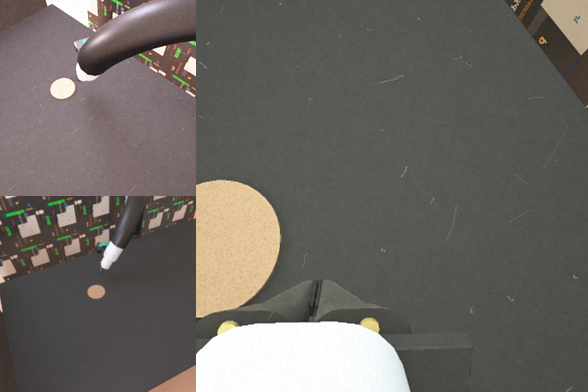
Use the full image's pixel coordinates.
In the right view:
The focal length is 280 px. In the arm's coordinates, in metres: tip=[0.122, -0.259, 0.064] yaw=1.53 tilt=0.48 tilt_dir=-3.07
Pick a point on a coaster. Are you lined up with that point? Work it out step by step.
Coaster: pixel (211, 248)
Where the gripper would land: (329, 284)
Gap right in the picture ≈ -0.073 m
Gap up in the picture ≈ 0.022 m
Picture right, in the arm's axes = (cos(yaw), sin(yaw)) = (cos(1.53), sin(1.53)) = (0.041, 0.999)
Picture up, in the arm's axes = (-sin(yaw), cos(yaw)) = (-0.999, 0.041)
Move = gap right × picture right + gap up × picture up = -0.073 × (0.041, 0.999) + 0.022 × (-0.999, 0.041) = (-0.025, -0.072) m
Goal = tip + move = (0.122, -0.259) + (-0.025, -0.072) = (0.097, -0.331) m
Distance to move = √((-0.025)² + (-0.072)²) = 0.076 m
Lined up (within 0.02 m)? 0.076 ≥ 0.02, so no
